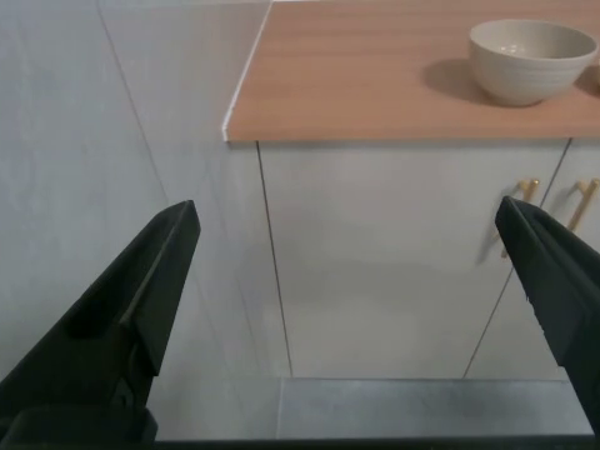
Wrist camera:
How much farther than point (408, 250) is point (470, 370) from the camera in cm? 29.1
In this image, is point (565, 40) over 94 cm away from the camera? nope
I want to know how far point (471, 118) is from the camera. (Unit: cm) 47.3
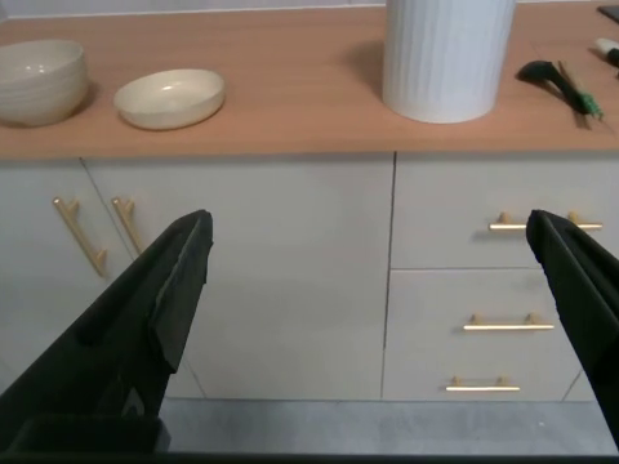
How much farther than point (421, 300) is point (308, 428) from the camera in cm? 25.2
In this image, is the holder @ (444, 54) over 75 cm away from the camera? nope
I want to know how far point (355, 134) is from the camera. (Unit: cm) 50.3
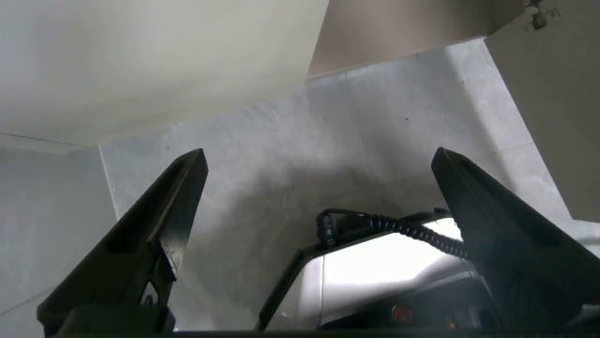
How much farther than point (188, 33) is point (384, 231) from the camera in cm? 17.9
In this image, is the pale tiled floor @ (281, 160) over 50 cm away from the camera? yep
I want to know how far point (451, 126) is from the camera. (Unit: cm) 69.4
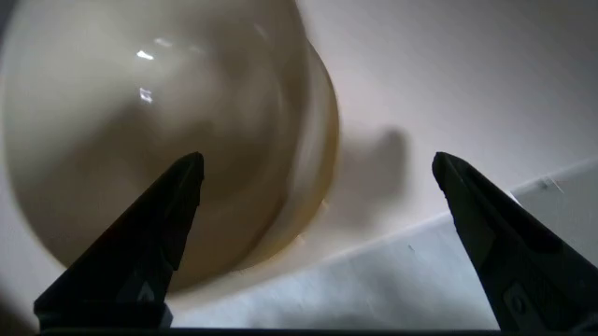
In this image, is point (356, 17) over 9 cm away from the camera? yep
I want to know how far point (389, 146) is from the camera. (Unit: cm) 16.7
